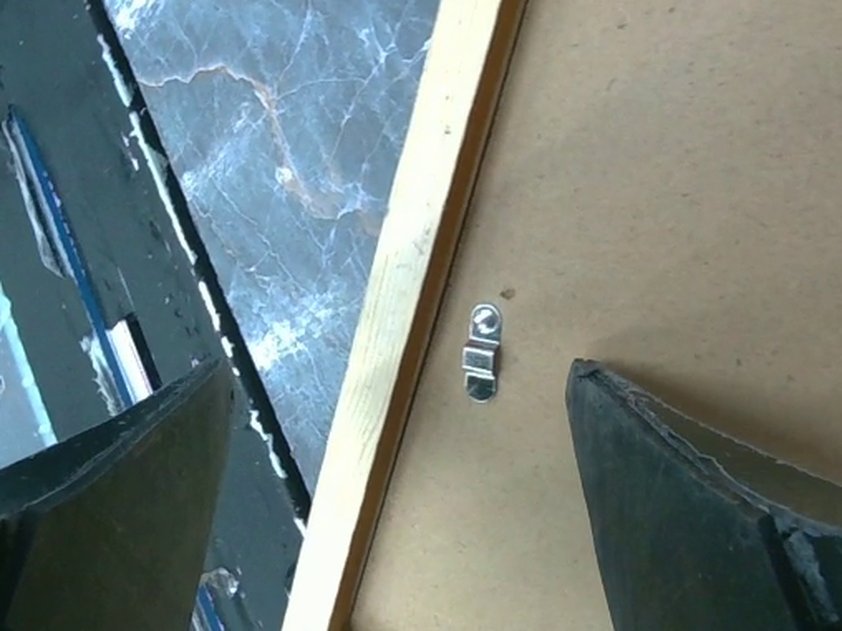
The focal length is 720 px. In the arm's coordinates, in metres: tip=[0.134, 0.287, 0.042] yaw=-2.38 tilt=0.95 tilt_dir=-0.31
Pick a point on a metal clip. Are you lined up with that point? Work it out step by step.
Metal clip: pixel (484, 327)
Spot straight below the gripper: (457, 357)
Offset right in the picture ≈ 0.007 m
Offset up in the picture ≈ 0.007 m
Picture right, in the arm's axes = (cos(yaw), sin(yaw)) = (cos(-2.38), sin(-2.38)) = (-0.724, -0.690)
Picture up, in the arm's axes = (-sin(yaw), cos(yaw)) = (0.690, -0.724)
Move = offset right × picture right + offset up × picture up = 0.007 × (-0.724, -0.690) + 0.007 × (0.690, -0.724) = (0.000, -0.010) m
Goal = tip + move = (0.134, 0.287) + (0.000, -0.010) = (0.134, 0.277) m
Distance to move = √(0.000² + (-0.010)²) = 0.010 m
Lined up (within 0.02 m)? 0.010 < 0.02, so yes
